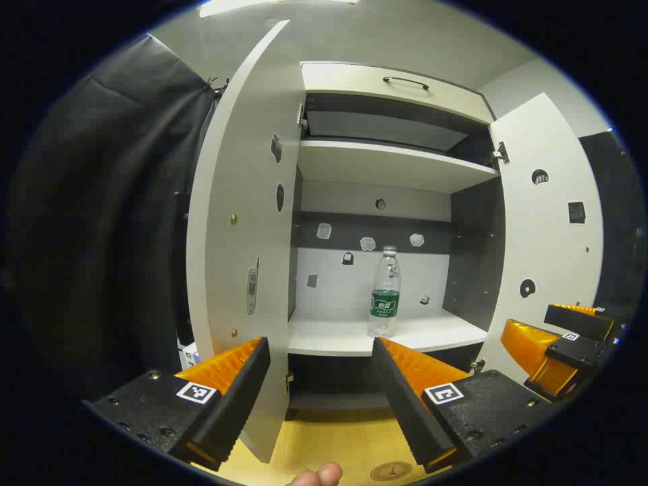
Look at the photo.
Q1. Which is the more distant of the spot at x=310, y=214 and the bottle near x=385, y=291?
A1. the spot at x=310, y=214

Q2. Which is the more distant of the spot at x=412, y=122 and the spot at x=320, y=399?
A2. the spot at x=412, y=122

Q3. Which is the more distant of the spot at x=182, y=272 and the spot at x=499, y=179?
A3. the spot at x=182, y=272

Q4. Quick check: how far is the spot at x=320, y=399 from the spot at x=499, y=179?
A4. 74.6 cm

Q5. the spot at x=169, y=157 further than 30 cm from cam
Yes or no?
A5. yes

